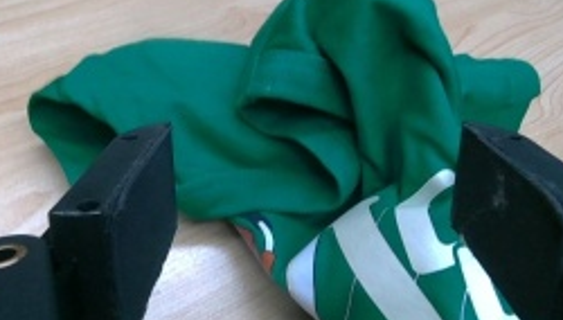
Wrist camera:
Question: what is distance between the point at <215, 50> and the point at <120, 118>
I need it in cm.
Answer: 5.4 cm

Question: What depth does the camera see the point at <215, 50> at, in cm?
Answer: 21.5 cm

Question: I want to know how far the green shirt at <332, 86> is from the camera. I need it in cm.
Answer: 18.9 cm

Question: Is it the point at <61, 152> or the point at <314, 291> that's closer to the camera?
Answer: the point at <314, 291>

Question: I'd like to know which is nearer the camera: the point at <120, 118> or the point at <19, 55>.
Answer: the point at <120, 118>

Question: What distance is the point at <447, 113> from the camera at, in cm?
Answer: 18.1 cm

